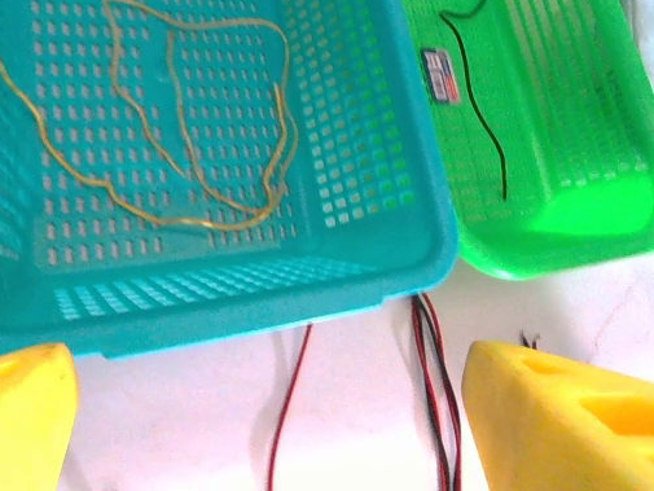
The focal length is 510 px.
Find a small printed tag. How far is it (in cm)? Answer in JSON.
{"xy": [439, 70], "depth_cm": 46.9}
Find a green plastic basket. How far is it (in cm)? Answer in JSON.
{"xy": [561, 92], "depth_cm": 47.6}
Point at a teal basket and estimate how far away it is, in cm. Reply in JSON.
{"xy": [31, 258], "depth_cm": 29.1}
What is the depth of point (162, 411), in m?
0.30
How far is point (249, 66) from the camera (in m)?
0.39
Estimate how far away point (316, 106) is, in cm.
37.2
